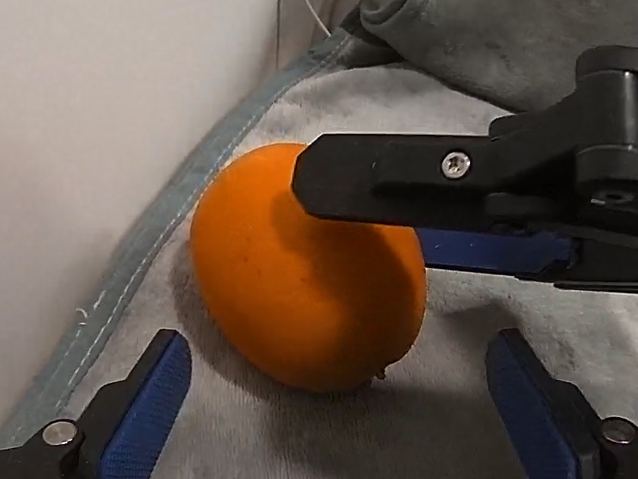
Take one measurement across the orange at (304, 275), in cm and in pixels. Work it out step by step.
True size ≈ 6.8 cm
Edge pixels: (203, 195), (404, 355)
Size in pixels = √((404 - 203)² + (355 - 195)²) = 257 px
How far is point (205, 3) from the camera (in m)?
0.158
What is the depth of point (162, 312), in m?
0.138
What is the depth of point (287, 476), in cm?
11.2
